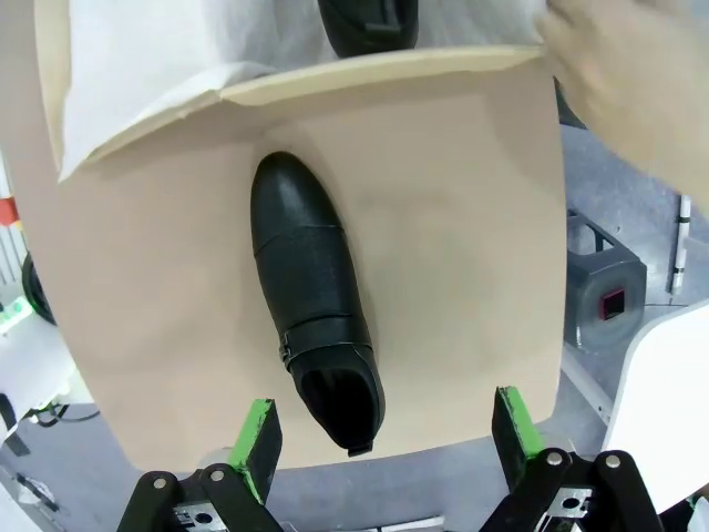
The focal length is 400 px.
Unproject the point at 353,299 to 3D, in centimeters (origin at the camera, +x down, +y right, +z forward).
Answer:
(2.0, 0.0, 33.1)

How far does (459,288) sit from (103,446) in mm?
2067

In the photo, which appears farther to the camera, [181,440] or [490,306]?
[181,440]

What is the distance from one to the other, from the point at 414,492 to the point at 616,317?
4.276ft

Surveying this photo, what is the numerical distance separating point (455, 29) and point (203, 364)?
1.393 feet

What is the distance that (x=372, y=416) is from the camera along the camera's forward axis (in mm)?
338

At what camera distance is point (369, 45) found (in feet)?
0.770

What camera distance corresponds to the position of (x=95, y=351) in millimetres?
413

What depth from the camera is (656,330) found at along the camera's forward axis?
1.328 ft

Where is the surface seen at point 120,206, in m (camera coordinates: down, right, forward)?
(-0.069, -0.235, 0.354)

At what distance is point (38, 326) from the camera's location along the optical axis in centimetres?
48.2

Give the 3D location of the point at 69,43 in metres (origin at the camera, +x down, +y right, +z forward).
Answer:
(-0.231, -0.284, 0.278)

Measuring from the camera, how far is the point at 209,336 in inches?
16.01

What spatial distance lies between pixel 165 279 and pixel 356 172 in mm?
220

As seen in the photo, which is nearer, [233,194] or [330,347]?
[330,347]

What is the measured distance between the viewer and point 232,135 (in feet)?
1.102

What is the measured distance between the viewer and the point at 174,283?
384mm

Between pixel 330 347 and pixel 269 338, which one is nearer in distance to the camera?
pixel 330 347

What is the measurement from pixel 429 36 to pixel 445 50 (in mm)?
126

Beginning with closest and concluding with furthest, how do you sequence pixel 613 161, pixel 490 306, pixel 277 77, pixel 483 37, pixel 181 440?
pixel 277 77 < pixel 483 37 < pixel 490 306 < pixel 181 440 < pixel 613 161

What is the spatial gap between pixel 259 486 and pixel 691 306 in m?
0.572

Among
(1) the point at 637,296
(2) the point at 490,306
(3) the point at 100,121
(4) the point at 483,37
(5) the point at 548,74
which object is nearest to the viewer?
(3) the point at 100,121

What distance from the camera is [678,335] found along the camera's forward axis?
0.409 m
